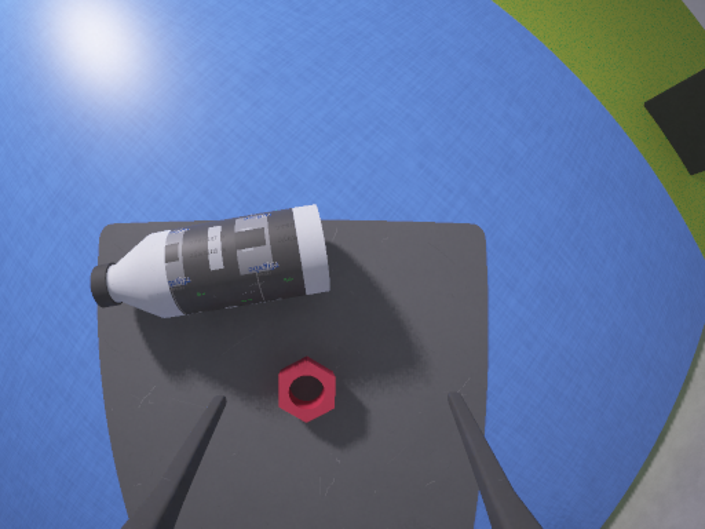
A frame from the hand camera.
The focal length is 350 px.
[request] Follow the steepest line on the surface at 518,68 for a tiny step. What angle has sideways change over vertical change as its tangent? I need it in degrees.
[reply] 90
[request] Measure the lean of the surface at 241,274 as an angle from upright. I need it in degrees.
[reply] 67
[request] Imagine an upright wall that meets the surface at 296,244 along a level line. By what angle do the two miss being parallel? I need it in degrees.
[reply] 88
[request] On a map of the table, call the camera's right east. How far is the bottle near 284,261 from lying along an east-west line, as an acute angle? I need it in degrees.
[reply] 10
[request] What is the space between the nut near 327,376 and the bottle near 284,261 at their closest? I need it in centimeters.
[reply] 4.4
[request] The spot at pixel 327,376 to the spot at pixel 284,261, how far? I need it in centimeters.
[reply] 8.7
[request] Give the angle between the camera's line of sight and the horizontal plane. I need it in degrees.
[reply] 80
